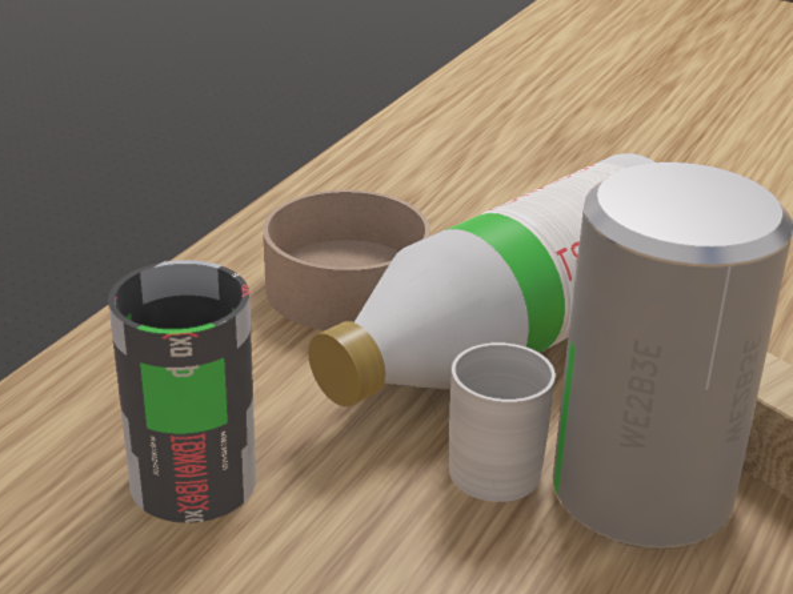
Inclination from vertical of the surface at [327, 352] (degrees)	0
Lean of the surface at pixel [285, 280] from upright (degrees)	1
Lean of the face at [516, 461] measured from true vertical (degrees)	2
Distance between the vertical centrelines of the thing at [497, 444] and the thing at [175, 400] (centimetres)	11.4
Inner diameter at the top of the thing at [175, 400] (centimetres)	4.3
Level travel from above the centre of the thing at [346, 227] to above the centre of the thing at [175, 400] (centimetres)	15.1
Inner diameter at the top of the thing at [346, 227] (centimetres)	7.1
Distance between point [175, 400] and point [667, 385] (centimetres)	16.2
